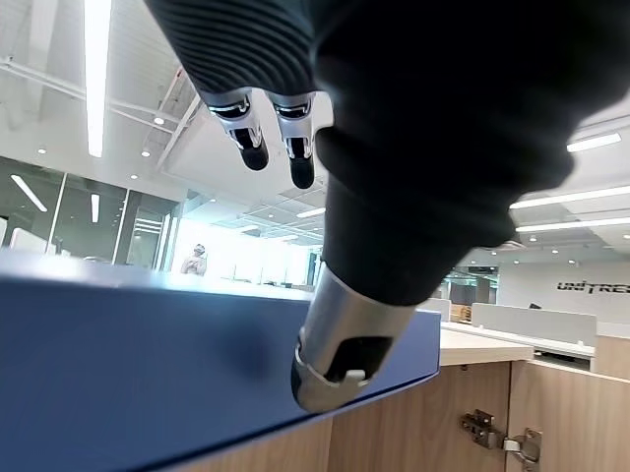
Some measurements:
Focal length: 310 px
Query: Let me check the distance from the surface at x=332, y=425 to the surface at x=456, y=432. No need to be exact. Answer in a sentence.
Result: I'd say 25cm.
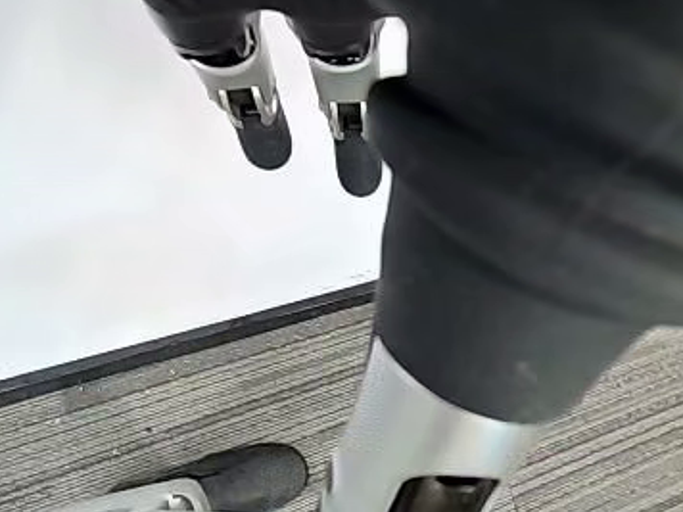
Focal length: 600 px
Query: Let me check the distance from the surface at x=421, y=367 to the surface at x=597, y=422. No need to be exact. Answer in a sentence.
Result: I'd say 63cm.
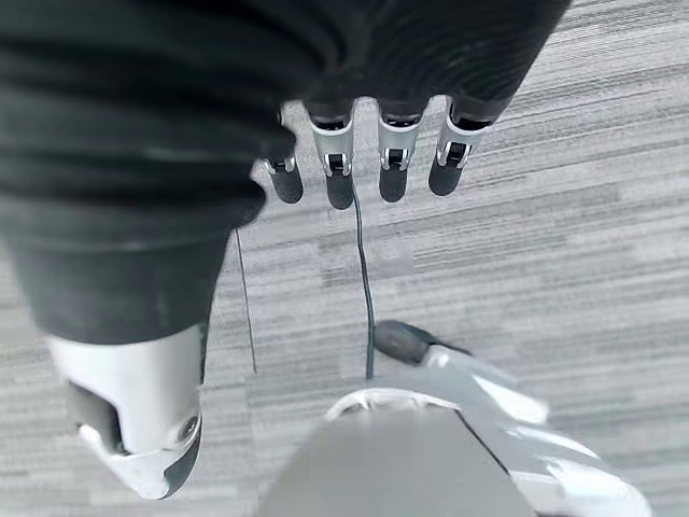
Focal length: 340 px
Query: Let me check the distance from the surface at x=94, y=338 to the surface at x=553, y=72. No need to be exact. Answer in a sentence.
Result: I'd say 70cm.
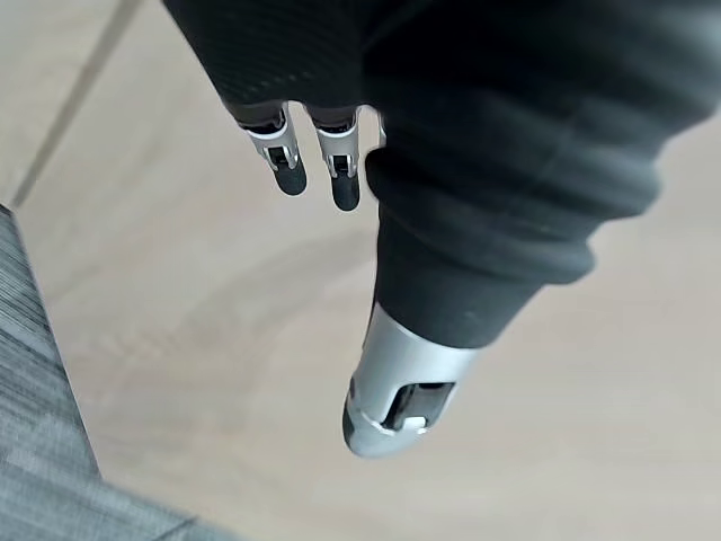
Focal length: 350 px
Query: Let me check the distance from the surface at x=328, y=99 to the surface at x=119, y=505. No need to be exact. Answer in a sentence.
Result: I'd say 77cm.
